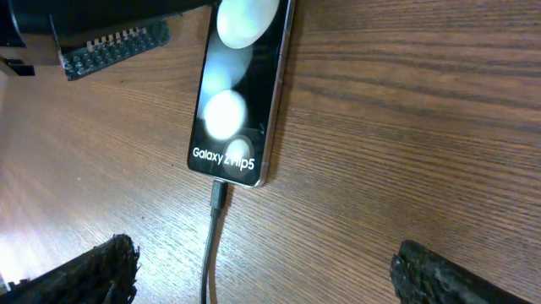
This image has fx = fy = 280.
### How far back from the lens is the phone at (245, 62)?
0.182 metres

### From the wrist cam's point of view, where is the phone at (245, 62) relative to the gripper's aim, horizontally and vertically?
Left by 0.016 metres, up by 0.049 metres

